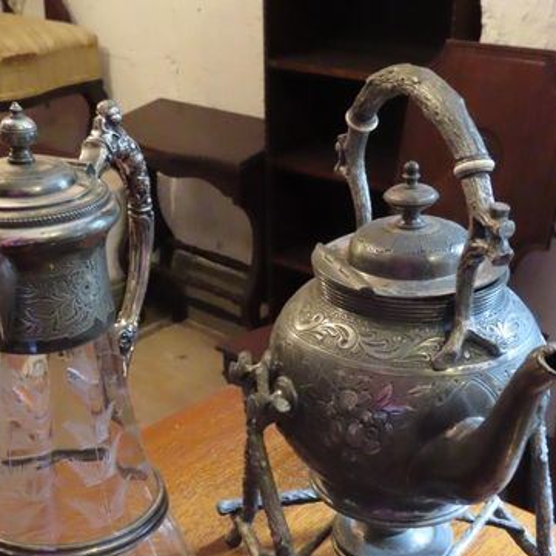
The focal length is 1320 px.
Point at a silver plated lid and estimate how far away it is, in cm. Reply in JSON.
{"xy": [401, 250], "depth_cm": 62.7}
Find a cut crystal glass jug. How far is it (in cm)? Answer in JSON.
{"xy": [60, 448], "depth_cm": 65.8}
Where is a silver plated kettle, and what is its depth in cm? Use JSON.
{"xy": [413, 347], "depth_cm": 62.0}
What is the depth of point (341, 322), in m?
0.636
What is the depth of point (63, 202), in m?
0.583
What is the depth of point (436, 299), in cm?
61.7
